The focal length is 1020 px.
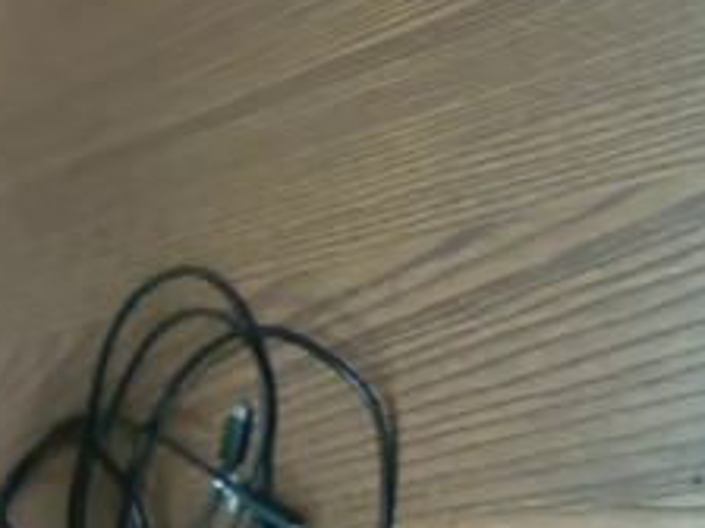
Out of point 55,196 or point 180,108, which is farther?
point 55,196

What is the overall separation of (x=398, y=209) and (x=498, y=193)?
51 mm

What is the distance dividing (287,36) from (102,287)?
16.8cm

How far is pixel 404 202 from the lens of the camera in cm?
45.2

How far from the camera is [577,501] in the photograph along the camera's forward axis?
382mm

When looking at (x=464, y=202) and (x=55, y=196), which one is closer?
(x=464, y=202)

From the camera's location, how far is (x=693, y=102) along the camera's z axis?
373mm

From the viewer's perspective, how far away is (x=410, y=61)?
45.9 centimetres

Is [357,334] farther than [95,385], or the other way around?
[95,385]

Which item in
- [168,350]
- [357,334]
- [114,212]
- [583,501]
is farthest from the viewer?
[114,212]

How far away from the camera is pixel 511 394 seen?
0.407 meters

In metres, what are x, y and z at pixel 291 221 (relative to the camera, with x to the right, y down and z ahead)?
(-0.026, -0.019, 0.491)

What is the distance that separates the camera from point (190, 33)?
54.9 centimetres

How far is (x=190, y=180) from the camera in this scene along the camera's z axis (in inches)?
21.08

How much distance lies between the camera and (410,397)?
437 millimetres

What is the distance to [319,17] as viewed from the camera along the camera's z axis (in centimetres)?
49.5

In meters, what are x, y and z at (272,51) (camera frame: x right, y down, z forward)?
(-0.035, -0.100, 0.512)

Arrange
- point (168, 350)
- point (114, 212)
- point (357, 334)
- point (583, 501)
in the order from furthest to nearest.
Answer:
point (114, 212), point (168, 350), point (357, 334), point (583, 501)

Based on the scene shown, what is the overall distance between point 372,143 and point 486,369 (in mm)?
118

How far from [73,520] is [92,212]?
0.162 m

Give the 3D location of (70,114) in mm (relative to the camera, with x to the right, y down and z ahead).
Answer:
(-148, -80, 601)

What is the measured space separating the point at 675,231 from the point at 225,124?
0.798ft

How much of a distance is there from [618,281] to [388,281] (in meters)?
0.109
